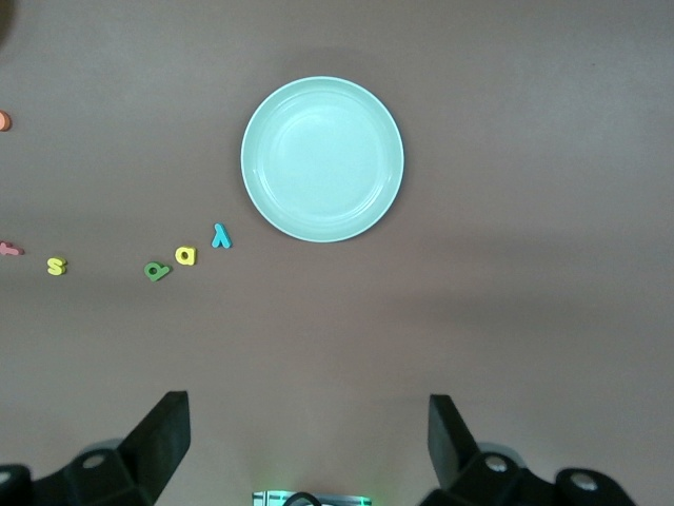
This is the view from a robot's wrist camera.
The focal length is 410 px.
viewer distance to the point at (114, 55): 49 cm.
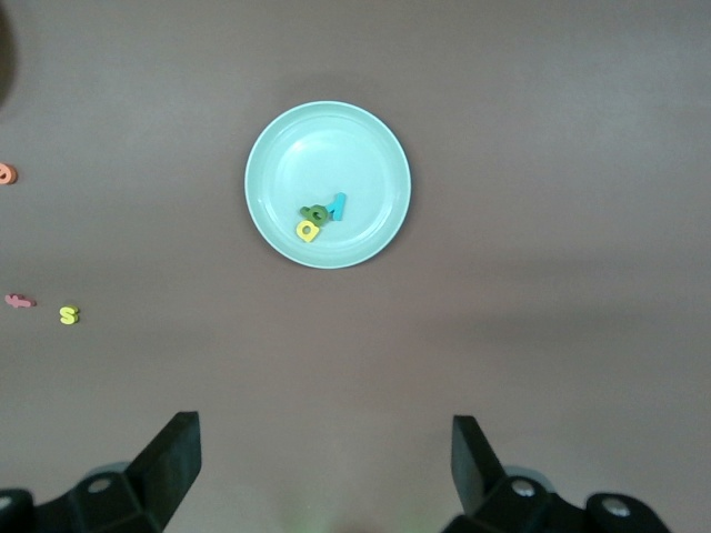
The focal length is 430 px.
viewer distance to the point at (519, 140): 52 cm.
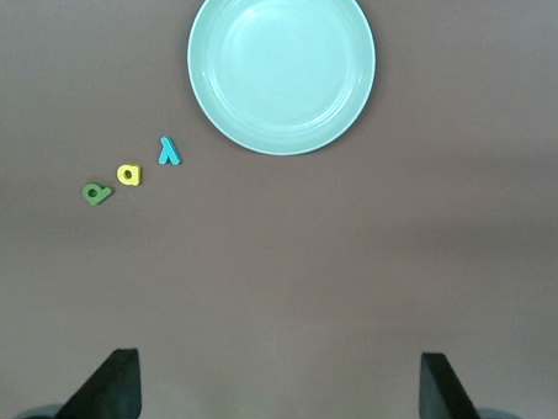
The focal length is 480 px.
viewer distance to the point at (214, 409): 69 cm.
